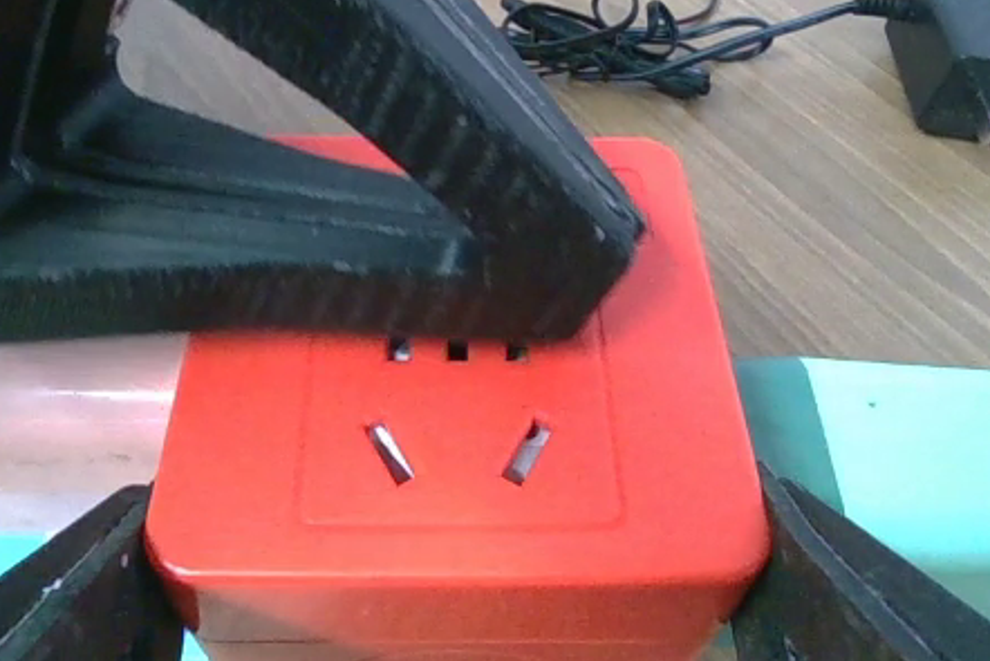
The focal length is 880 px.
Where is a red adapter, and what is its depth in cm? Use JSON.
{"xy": [413, 534], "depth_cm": 8.0}
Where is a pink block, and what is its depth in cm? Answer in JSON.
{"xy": [14, 438], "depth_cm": 10.5}
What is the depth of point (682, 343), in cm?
9.4
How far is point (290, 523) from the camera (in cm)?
8.0
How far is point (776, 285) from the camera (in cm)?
21.5
